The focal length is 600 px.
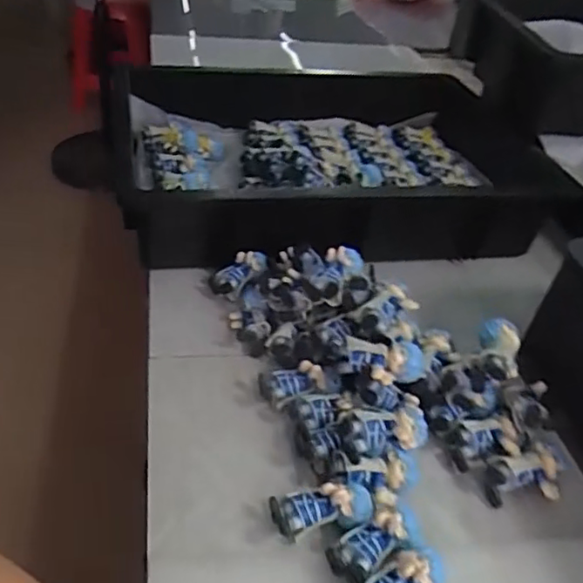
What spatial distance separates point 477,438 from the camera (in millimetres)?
436

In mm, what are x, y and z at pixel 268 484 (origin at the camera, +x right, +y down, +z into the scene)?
(-16, 130, 409)

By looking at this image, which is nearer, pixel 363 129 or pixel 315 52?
pixel 363 129

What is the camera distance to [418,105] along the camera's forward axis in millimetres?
838

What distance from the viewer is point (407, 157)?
0.775 meters

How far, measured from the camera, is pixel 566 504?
0.431m

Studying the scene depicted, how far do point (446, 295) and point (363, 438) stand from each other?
253mm

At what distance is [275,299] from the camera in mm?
506

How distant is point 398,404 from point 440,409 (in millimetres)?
41

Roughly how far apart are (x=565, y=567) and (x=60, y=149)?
2205 mm

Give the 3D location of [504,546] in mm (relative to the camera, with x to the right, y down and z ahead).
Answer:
(133, 160, 396)

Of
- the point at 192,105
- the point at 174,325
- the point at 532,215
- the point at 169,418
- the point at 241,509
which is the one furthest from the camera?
the point at 192,105

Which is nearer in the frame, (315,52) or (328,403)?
(328,403)

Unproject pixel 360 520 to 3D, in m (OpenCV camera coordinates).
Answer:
(0.041, 0.140, 0.378)

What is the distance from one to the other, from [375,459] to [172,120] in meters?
0.522

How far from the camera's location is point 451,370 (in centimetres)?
44.5

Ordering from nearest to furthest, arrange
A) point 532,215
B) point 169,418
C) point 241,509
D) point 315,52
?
point 241,509 < point 169,418 < point 532,215 < point 315,52

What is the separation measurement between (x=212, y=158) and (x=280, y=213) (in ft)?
0.747

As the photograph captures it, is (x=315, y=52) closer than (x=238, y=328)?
No

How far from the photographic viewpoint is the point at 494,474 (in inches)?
16.60

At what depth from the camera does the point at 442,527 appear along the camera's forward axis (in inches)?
15.50

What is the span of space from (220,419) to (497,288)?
0.343 metres

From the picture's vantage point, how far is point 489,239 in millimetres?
639
